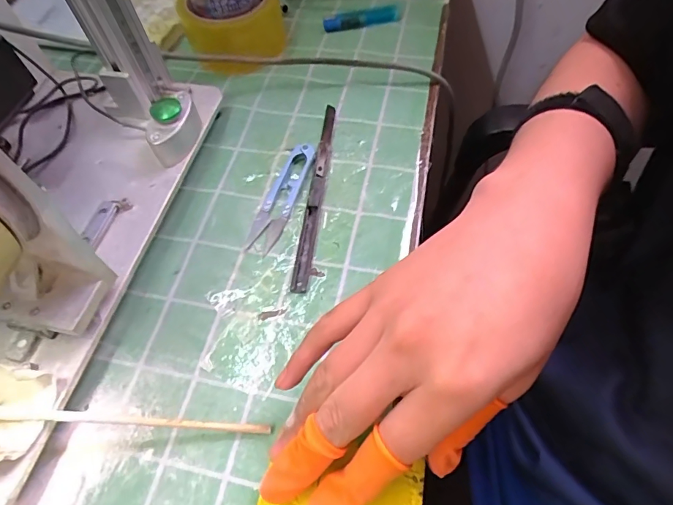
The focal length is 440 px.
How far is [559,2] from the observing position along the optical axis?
571 mm

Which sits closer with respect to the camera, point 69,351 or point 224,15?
point 69,351

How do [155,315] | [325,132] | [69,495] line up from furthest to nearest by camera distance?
[325,132] → [155,315] → [69,495]

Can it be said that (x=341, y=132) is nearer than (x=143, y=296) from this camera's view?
No

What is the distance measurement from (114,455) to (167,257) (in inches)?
5.20

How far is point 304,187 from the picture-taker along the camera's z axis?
34.6cm

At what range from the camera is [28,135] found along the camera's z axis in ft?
1.17

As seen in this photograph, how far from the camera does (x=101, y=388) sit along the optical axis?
0.27 metres

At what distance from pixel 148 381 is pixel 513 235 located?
0.23 metres

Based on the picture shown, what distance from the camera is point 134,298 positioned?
30.5 cm

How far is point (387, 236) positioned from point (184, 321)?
154 millimetres

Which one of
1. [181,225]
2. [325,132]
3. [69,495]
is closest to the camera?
[69,495]

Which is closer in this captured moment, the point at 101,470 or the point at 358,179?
the point at 101,470

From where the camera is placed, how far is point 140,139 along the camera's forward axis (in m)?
0.35

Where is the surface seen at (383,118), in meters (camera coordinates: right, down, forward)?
(0.041, -0.115, 0.378)

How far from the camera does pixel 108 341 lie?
0.29 m

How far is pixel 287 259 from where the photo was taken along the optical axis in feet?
1.03

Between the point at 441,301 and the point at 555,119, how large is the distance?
156 millimetres

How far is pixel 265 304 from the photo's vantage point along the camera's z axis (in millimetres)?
297

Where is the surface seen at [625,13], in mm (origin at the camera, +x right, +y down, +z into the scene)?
(193, -160, 292)

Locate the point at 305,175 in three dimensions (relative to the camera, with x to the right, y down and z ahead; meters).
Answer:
(-0.025, -0.062, 0.349)

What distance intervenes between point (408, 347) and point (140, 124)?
29.4 centimetres

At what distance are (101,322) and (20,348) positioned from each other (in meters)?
0.04
